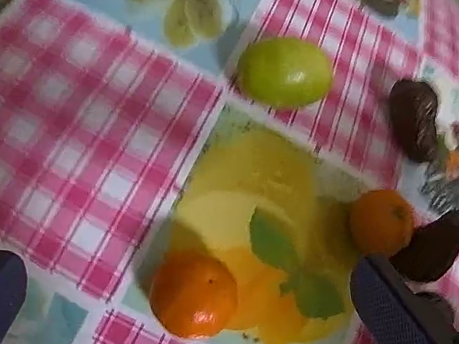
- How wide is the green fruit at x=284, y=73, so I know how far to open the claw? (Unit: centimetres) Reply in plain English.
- The real-world width of the green fruit at x=284, y=73 is close to 3.5 cm.
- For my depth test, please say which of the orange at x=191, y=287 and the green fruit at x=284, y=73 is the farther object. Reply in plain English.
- Of the orange at x=191, y=287 and the green fruit at x=284, y=73, the more remote from the camera is the green fruit.
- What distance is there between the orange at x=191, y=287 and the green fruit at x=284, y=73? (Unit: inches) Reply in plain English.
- In the real scene, the orange at x=191, y=287 and the green fruit at x=284, y=73 are separated by 4.2 in, point to point.
